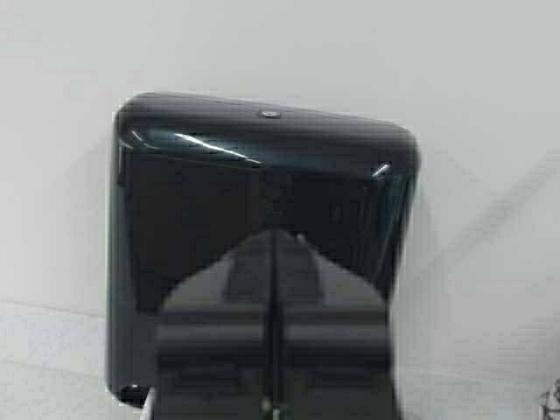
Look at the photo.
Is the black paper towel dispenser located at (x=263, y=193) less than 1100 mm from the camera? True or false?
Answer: True.
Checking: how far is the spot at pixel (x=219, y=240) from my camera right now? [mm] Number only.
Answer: 548
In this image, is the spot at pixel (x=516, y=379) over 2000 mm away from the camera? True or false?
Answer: False.
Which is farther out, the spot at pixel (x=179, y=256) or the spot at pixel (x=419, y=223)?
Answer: spot at pixel (x=419, y=223)
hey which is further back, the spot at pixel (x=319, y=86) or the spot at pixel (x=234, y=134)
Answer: spot at pixel (x=319, y=86)
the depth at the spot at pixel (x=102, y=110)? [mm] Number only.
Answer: 687
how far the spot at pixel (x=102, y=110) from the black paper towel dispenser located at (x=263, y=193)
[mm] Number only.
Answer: 270
